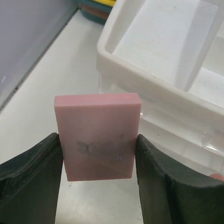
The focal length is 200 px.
Input: Distance of the flat pink block at (x=97, y=112) relative to the white drawer organizer at (x=197, y=70)?
Output: Approx. 144 millimeters
Input: From the camera, how far is the flat pink block at (x=97, y=112)?
Output: Approx. 116 millimeters
Input: Give me the depth of the spot at (x=44, y=176).
Output: Approx. 98 millimeters
Input: Answer this for the image: the spot at (x=119, y=187) closer to the camera than the white drawer organizer at (x=197, y=70)?
Output: No
